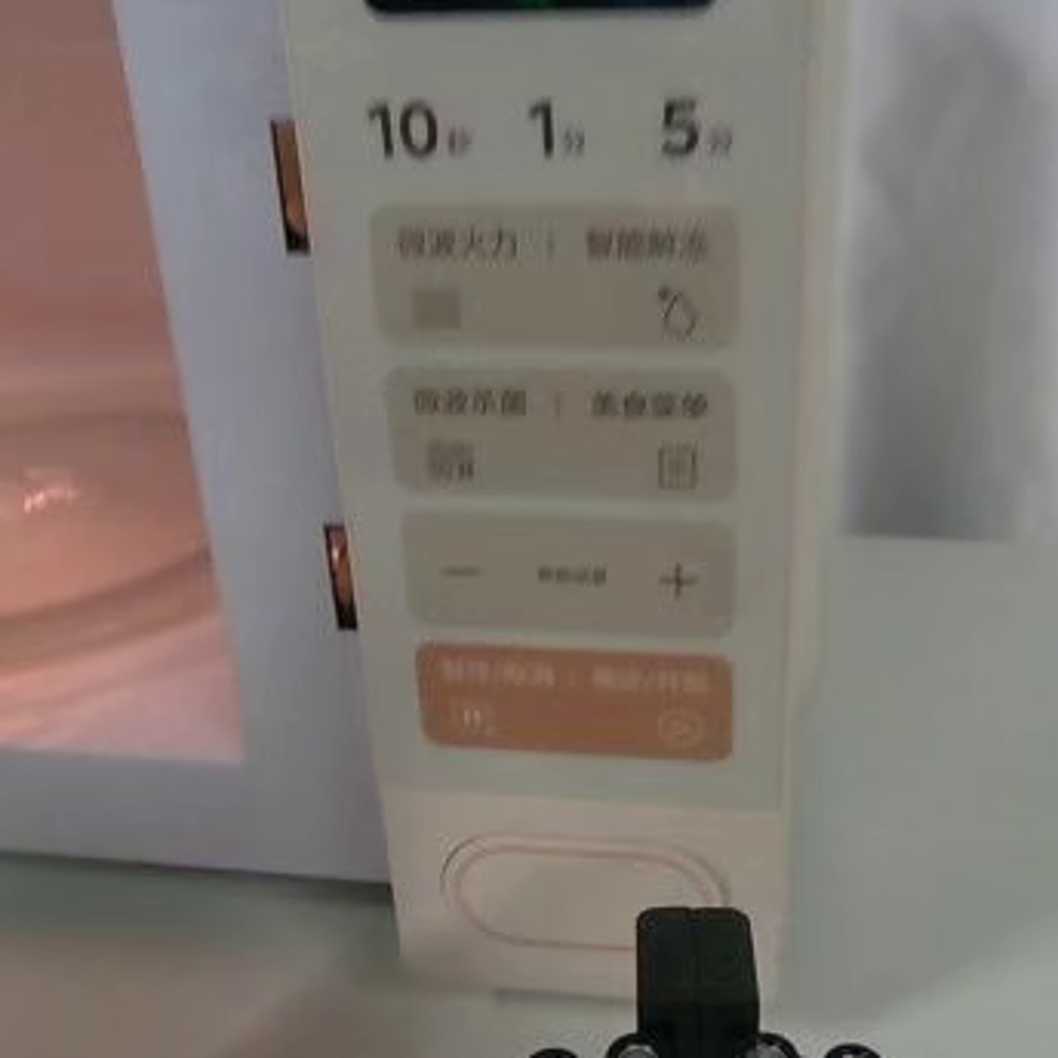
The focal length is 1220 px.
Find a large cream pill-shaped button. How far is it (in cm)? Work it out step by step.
Location: (527, 890)
Endpoints: (443, 887), (722, 903)
Apparent span = sqrt((722 - 443)^2 + (903 - 887)^2) = 279 px
True span ≈ 5.7 cm
Depth = focal length * true span / apparent span = 1220 * 5.7 / 279 = 24.9 cm
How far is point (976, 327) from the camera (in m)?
0.523
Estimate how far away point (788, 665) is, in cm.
21.6
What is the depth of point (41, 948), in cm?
28.6
